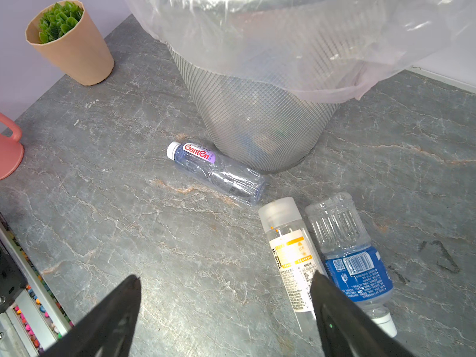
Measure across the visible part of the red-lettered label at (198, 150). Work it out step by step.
Real span ≈ 6.0 cm
Endpoints: (184, 144), (215, 158)
Apparent span = √((215 - 184)² + (158 - 144)²) = 34 px
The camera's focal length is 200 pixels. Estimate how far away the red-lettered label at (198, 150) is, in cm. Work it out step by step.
Depth = focal length × real span / apparent span = 200 × 6.0 / 34 = 35.3 cm
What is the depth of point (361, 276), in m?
0.24
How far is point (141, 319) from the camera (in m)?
0.31
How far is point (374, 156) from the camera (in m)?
0.35
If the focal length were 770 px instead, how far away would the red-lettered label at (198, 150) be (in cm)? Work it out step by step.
Depth = focal length × real span / apparent span = 770 × 6.0 / 34 = 135.9 cm
